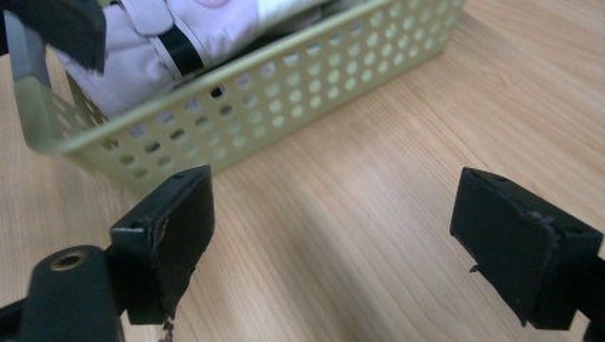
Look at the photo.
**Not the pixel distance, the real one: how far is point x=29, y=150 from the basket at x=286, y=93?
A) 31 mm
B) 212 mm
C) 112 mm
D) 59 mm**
B

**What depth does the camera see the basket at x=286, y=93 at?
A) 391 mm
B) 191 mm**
B

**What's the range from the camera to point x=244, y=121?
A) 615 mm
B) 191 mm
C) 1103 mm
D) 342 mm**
B

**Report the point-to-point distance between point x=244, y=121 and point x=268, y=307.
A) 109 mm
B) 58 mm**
A

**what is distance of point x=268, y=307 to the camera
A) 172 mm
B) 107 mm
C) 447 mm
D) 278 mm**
A

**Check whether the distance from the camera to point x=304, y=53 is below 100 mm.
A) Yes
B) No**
B

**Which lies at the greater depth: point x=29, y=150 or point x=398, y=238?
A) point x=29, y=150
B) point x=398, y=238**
A

